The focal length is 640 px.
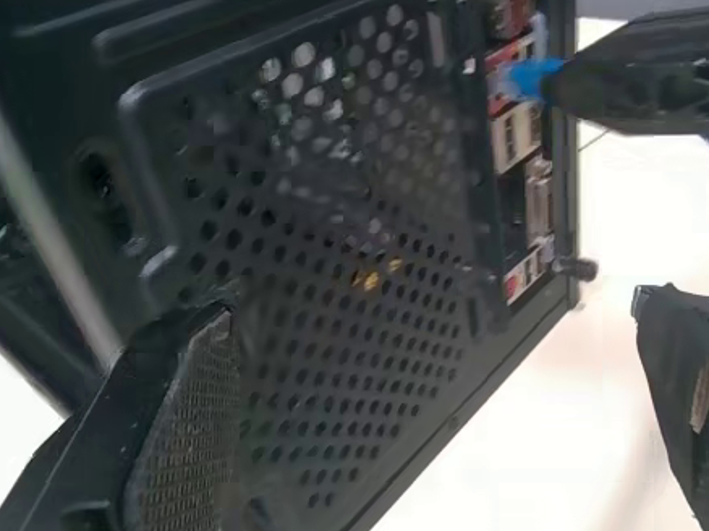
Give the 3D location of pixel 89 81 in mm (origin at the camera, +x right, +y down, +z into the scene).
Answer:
(-47, -33, 114)

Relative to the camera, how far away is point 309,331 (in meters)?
0.17

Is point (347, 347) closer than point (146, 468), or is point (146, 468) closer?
point (146, 468)

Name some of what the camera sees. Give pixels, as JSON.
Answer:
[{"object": "perforated mesh vent", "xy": [348, 266]}]

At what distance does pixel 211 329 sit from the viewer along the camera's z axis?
0.288 ft

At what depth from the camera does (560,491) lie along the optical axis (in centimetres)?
21.4

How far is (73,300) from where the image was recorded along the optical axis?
12.8 centimetres

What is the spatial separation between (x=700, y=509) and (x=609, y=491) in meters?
0.15

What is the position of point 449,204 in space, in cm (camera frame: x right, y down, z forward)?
(3.0, -1.9, 19.8)

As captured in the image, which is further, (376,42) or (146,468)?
(376,42)

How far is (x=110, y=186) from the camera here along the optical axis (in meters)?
0.12

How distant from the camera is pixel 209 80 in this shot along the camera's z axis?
0.13 meters

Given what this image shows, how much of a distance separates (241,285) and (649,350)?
0.295 feet

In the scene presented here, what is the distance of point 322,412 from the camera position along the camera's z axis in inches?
7.09

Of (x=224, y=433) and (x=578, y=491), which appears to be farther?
(x=578, y=491)

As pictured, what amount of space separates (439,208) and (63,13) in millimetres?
117

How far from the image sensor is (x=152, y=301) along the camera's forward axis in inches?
5.26

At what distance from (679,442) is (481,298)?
0.14 meters
